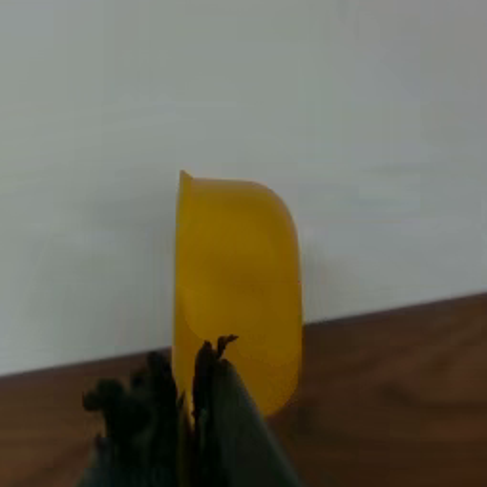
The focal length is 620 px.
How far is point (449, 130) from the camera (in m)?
0.41
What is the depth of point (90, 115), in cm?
35.0
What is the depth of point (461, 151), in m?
0.42
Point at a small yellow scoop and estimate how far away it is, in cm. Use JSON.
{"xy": [237, 239], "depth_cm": 12.7}
